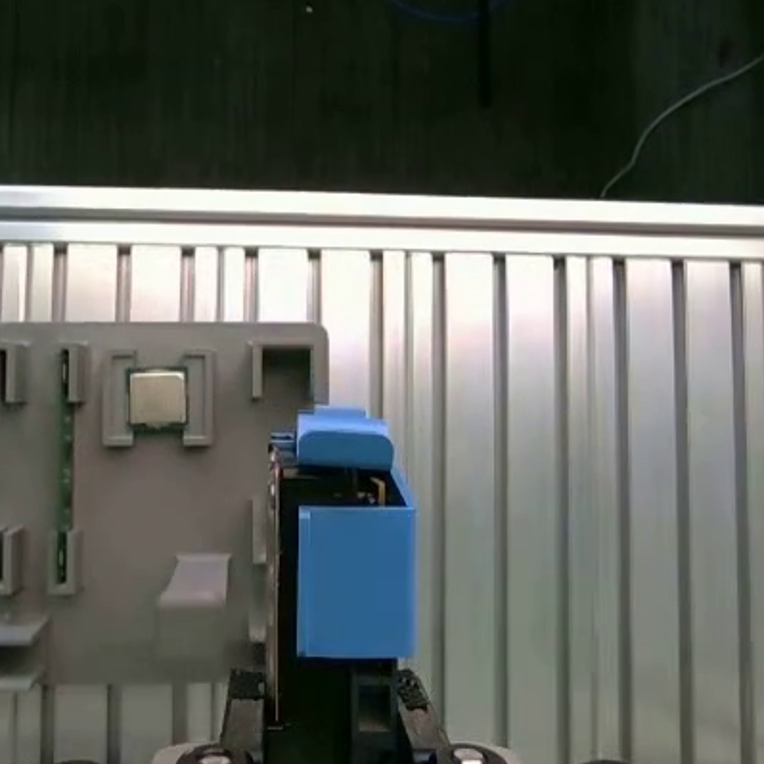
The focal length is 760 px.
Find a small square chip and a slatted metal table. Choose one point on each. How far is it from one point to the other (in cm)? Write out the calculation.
Small square chip: pixel (161, 401), depth ≈ 44.6 cm
Slatted metal table: pixel (630, 481), depth ≈ 48.0 cm
Difference across the image ≈ 29.7 cm
Depth difference = 48.0 - 44.6 = 3.4 cm
Total distance = √(difference across the image² + depth difference²) = √(29.7² + 3.4²) = 29.9 cm
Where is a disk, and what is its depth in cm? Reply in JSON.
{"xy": [351, 567], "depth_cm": 12.3}
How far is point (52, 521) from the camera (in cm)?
45.0
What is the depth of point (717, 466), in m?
0.483
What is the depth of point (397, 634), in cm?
12.3
